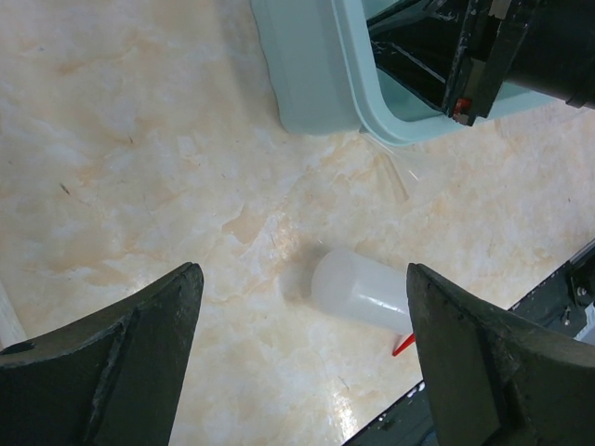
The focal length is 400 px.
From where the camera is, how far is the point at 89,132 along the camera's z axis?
0.279 m

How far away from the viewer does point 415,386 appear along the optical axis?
44.4cm

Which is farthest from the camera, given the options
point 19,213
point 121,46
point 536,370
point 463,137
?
point 463,137

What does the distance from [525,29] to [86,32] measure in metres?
0.269

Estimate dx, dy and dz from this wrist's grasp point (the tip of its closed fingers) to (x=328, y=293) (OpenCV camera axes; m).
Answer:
(0.024, 0.040, 0.190)

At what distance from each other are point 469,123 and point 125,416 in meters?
0.219

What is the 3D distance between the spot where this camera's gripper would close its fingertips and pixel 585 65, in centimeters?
15.9

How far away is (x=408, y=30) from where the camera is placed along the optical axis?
22.8 centimetres

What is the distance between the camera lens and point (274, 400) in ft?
1.174

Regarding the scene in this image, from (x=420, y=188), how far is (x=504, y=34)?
273 mm

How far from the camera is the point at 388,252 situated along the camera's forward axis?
417 millimetres

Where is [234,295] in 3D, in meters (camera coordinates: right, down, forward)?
(-0.052, 0.061, 0.336)

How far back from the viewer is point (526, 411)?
68mm

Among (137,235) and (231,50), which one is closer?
(137,235)

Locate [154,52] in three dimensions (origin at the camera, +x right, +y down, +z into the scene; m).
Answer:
(-0.106, -0.127, 0.298)

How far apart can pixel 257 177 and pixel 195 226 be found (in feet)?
0.217

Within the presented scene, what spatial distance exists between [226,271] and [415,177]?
229 mm

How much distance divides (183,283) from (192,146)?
0.682 ft

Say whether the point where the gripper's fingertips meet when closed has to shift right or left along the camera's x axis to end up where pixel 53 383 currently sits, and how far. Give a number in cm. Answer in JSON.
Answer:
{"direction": "left", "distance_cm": 4.0}

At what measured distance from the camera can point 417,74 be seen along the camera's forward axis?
0.819 feet

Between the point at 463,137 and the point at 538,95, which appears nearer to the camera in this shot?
the point at 538,95

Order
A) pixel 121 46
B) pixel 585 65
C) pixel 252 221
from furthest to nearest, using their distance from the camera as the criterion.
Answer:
pixel 252 221
pixel 121 46
pixel 585 65

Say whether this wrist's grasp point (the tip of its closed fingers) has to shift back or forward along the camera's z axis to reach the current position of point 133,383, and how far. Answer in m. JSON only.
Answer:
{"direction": "back", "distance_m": 0.058}

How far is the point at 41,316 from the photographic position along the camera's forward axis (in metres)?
0.268

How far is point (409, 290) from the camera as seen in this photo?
0.145m

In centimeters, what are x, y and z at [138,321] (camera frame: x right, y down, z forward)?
(-3.7, 2.3, 9.4)

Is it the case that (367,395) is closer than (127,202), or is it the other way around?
(127,202)
